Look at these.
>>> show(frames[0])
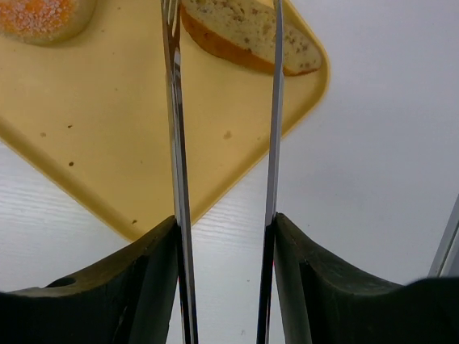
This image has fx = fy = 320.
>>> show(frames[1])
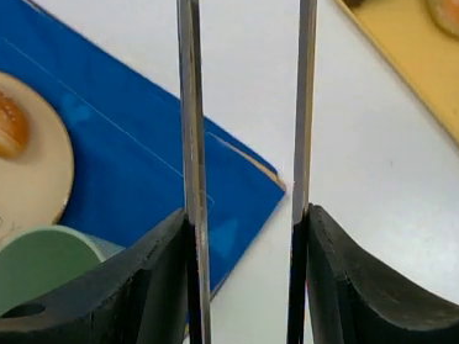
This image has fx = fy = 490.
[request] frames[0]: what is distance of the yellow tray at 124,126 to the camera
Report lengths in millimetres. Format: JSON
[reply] {"answer_mm": 251}
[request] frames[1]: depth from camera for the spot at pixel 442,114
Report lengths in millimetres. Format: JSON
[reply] {"answer_mm": 387}
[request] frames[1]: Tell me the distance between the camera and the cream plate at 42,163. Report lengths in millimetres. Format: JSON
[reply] {"answer_mm": 424}
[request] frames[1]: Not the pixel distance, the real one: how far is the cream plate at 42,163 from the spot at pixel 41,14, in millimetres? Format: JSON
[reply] {"answer_mm": 148}
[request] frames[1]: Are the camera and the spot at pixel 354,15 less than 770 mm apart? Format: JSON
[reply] {"answer": true}
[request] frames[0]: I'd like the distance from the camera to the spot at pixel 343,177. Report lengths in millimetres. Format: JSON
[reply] {"answer_mm": 298}
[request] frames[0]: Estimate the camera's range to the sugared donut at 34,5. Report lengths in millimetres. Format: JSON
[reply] {"answer_mm": 195}
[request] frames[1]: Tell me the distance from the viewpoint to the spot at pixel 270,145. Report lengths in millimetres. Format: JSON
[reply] {"answer_mm": 407}
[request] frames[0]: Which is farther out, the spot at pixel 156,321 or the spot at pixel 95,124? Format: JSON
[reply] {"answer": "spot at pixel 95,124"}
